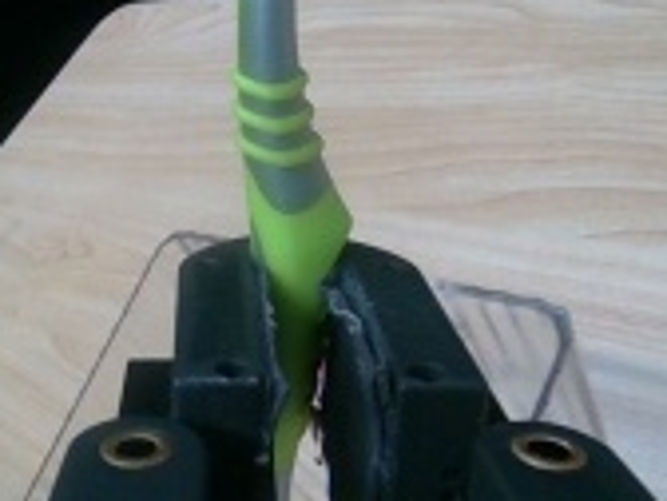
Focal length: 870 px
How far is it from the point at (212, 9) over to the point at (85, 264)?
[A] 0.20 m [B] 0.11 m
A
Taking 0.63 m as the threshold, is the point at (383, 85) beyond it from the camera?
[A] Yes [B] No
B
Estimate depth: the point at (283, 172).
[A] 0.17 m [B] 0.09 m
B
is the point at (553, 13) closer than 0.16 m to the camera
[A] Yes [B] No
B
